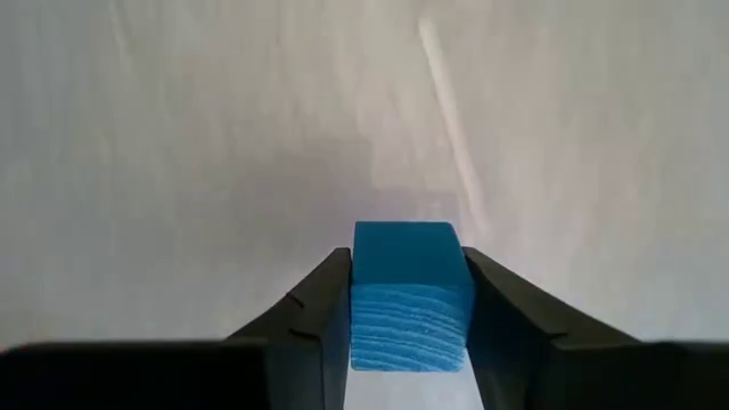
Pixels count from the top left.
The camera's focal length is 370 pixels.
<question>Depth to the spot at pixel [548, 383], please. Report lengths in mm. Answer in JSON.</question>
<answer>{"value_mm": 58}</answer>
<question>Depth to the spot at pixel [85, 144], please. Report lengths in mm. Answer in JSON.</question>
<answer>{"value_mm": 150}</answer>
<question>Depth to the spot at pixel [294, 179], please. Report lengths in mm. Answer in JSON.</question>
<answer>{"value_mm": 157}</answer>
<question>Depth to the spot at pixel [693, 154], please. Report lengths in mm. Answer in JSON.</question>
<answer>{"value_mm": 168}</answer>
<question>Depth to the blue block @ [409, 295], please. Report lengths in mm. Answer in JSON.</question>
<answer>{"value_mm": 85}</answer>
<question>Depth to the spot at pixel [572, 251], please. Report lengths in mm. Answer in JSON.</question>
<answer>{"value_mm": 169}</answer>
